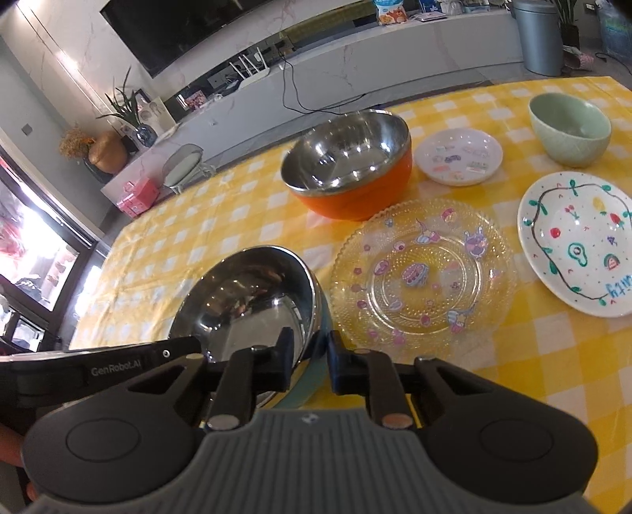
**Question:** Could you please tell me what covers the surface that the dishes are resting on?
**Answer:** They are resting on a yellow and white checked tablecloth.

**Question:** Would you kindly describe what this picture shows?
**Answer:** A black gripper reaches over a table set with metal-lined bowls, decorated plates and a pale green bowl, with a marble-look counter, plants and a dark screen in the background.

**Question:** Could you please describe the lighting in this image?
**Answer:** Bright indoor light, with glare at the left.

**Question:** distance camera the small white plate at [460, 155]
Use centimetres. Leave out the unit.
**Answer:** 27.6

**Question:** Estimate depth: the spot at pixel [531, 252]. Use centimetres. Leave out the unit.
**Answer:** 17.8

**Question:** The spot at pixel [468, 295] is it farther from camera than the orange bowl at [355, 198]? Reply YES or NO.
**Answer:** NO

